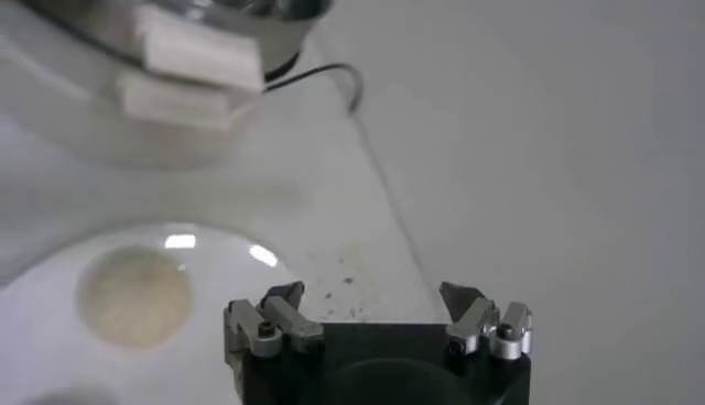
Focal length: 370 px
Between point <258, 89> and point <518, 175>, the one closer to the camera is point <258, 89>.
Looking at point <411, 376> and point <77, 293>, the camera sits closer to point <411, 376>.
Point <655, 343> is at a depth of 15.6 in.
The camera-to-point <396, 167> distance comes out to 24.0 in.
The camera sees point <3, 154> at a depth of 12.7 in.
